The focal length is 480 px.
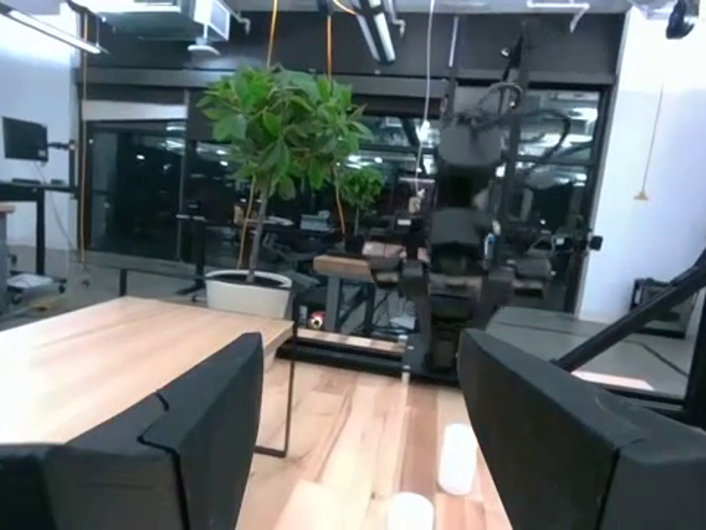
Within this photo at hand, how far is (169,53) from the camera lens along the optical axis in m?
4.273

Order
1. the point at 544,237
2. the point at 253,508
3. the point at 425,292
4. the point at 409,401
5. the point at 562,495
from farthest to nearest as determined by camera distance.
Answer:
the point at 544,237
the point at 409,401
the point at 425,292
the point at 253,508
the point at 562,495

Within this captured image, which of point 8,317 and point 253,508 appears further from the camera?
point 8,317

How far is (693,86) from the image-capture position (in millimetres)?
3723

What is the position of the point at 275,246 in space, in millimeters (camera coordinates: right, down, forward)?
(-575, -135, 3483)

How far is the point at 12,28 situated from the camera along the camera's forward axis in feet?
12.754

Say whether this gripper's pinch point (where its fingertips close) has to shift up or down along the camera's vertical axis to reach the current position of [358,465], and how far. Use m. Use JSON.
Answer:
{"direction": "down", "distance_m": 0.189}

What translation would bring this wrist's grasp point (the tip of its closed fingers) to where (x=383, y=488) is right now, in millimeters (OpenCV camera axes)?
(27, 196, 353)

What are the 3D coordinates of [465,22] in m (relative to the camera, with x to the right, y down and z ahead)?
(0.919, -1.998, 4.013)

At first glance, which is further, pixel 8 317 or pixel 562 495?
pixel 8 317

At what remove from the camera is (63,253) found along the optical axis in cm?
404.9

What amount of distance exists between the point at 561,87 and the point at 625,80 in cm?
44.8

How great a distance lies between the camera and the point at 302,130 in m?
0.666

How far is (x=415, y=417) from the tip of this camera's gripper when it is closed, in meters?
0.550

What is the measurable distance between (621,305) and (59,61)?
533.3 cm

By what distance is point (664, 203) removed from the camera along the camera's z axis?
380.7 centimetres

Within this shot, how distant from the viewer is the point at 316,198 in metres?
3.487

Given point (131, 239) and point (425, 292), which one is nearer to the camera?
point (425, 292)

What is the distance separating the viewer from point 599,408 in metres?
0.070

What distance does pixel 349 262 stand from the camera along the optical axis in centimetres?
209.5

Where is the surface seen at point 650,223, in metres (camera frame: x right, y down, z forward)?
(2.284, -0.323, 3.833)

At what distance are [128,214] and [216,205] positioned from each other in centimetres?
95.2

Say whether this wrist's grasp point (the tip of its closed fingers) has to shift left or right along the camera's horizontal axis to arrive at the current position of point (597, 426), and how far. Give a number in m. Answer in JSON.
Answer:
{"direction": "right", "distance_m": 0.030}

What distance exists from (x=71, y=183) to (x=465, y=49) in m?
3.666

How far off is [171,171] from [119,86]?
957 mm

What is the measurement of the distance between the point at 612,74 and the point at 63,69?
476.6cm

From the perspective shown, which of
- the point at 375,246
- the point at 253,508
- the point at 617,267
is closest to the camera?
the point at 253,508
